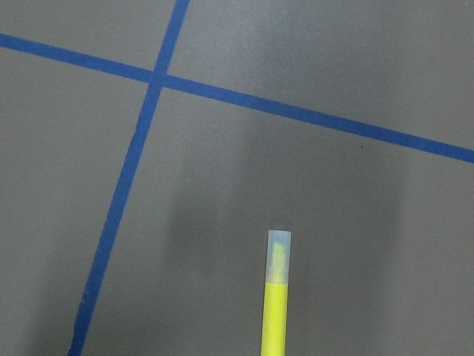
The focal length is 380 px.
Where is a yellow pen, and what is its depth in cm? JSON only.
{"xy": [278, 253], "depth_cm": 25.3}
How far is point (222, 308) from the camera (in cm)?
24.8
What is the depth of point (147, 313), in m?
0.244
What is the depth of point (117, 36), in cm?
26.9
